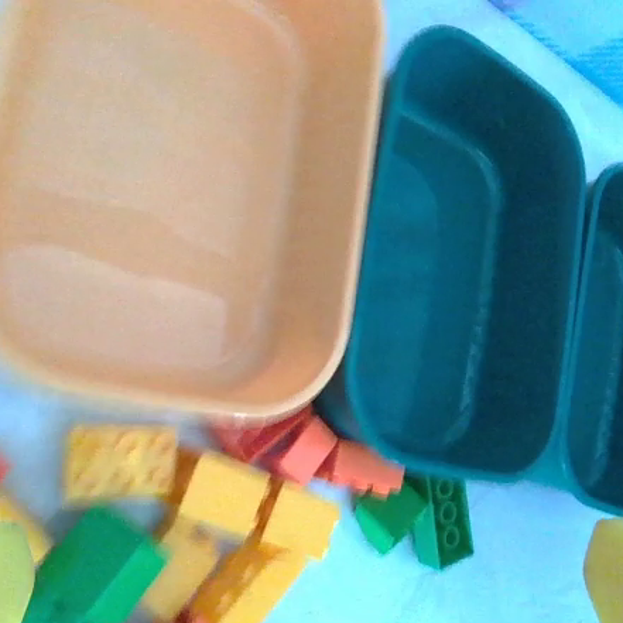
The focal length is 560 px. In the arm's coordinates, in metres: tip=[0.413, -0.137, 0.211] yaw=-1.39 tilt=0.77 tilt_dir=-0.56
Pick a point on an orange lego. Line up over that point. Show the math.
Orange lego: pixel (115, 462)
Where the gripper would land: (86, 453)
Gap right in the image ≈ 0.012 m
Gap up in the image ≈ -0.005 m
Image right, in the arm's axes = (cos(yaw), sin(yaw)) = (cos(-1.39), sin(-1.39)) = (0.180, -0.984)
Image up, in the arm's axes = (-sin(yaw), cos(yaw)) = (0.984, 0.180)
Move = gap right * image right + gap up * image up = 0.012 * (0.180, -0.984) + (-0.005) * (0.984, 0.180) = (-0.003, -0.013) m
Goal = tip + move = (0.413, -0.137) + (-0.003, -0.013) = (0.410, -0.150) m
Distance to move = sqrt((-0.003)^2 + (-0.013)^2) = 0.013 m
Lined up before the move (within 0.02 m)? 0.013 < 0.02, so yes
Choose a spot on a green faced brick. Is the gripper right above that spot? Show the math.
Green faced brick: pixel (387, 519)
Where the gripper would land: (86, 453)
Gap right in the image ≈ 0.164 m
Gap up in the image ≈ -0.048 m
Image right, in the arm's axes = (cos(yaw), sin(yaw)) = (cos(-1.39), sin(-1.39)) = (0.180, -0.984)
Image up, in the arm's axes = (-sin(yaw), cos(yaw)) = (0.984, 0.180)
Move = gap right * image right + gap up * image up = 0.164 * (0.180, -0.984) + (-0.048) * (0.984, 0.180) = (-0.018, -0.170) m
Goal = tip + move = (0.413, -0.137) + (-0.018, -0.170) = (0.395, -0.307) m
Distance to move = sqrt((-0.018)^2 + (-0.170)^2) = 0.171 m
Lined up (within 0.02 m)? 0.171 >= 0.02, so no
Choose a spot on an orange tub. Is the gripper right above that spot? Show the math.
Orange tub: pixel (161, 201)
Where the gripper would land: (86, 453)
Gap right in the image ≈ 0.035 m
Gap up in the image ≈ 0.122 m
Image right, in the arm's axes = (cos(yaw), sin(yaw)) = (cos(-1.39), sin(-1.39)) = (0.180, -0.984)
Image up, in the arm's axes = (-sin(yaw), cos(yaw)) = (0.984, 0.180)
Move = gap right * image right + gap up * image up = 0.035 * (0.180, -0.984) + 0.122 * (0.984, 0.180) = (0.126, -0.012) m
Goal = tip + move = (0.413, -0.137) + (0.126, -0.012) = (0.539, -0.149) m
Distance to move = sqrt(0.126^2 + (-0.012)^2) = 0.127 m
Lined up (within 0.02 m)? 0.127 >= 0.02, so no
